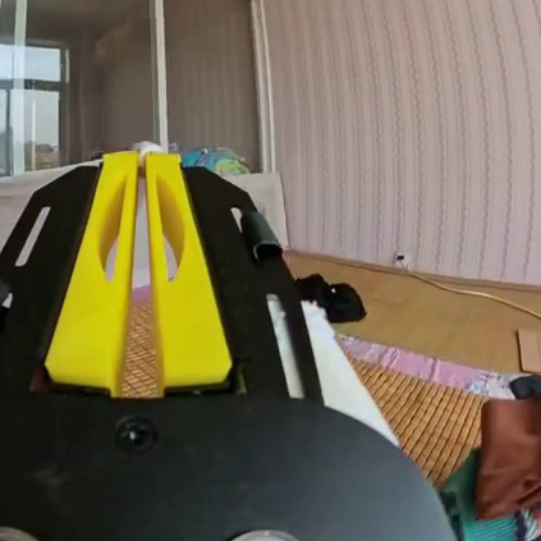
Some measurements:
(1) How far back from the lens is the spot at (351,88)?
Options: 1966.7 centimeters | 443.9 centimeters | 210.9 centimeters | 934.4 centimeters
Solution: 210.9 centimeters
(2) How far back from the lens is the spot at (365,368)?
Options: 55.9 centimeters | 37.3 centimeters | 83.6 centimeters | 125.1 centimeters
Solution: 125.1 centimeters
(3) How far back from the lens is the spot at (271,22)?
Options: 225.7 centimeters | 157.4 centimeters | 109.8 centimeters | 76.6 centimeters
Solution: 225.7 centimeters
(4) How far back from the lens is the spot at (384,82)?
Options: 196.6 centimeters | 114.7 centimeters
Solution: 196.6 centimeters
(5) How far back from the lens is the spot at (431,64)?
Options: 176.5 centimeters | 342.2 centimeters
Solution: 176.5 centimeters
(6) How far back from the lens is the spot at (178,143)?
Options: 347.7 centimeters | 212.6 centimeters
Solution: 212.6 centimeters
